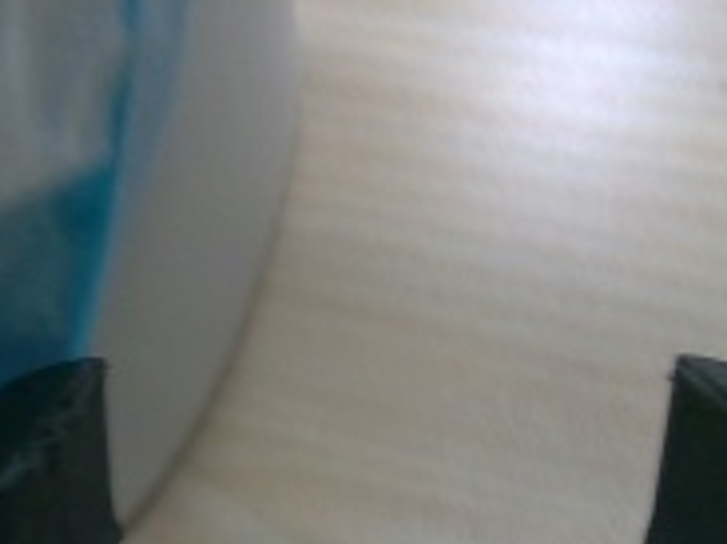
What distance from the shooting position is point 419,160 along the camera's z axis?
7.30 inches

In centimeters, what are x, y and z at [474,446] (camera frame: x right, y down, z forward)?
(1.8, 2.9, 14.1)

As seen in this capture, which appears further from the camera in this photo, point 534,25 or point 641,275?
point 534,25

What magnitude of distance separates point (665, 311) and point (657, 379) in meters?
0.015

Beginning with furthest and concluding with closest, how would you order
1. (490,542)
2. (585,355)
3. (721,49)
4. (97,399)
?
(721,49)
(585,355)
(490,542)
(97,399)

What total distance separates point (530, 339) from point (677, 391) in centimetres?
6.4

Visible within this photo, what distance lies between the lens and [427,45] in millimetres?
211

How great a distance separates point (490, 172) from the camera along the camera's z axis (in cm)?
18.2

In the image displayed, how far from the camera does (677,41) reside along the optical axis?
0.206m

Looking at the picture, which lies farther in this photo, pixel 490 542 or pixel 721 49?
pixel 721 49

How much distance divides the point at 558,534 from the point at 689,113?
101 mm

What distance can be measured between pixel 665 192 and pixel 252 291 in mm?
83

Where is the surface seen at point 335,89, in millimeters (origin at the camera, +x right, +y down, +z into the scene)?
(-7, -41, 202)

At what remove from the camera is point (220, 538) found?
133 mm

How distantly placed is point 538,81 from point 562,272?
2.17 inches

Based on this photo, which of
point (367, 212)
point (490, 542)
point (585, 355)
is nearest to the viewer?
point (490, 542)

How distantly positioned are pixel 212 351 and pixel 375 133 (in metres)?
0.067

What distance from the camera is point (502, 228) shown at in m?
0.172

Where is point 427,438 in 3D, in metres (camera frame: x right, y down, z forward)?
(0.010, 0.028, 0.143)

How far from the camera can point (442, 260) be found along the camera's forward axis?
0.167 meters

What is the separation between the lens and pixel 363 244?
0.171 meters

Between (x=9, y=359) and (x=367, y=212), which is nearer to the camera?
(x=9, y=359)

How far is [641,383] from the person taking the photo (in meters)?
0.148
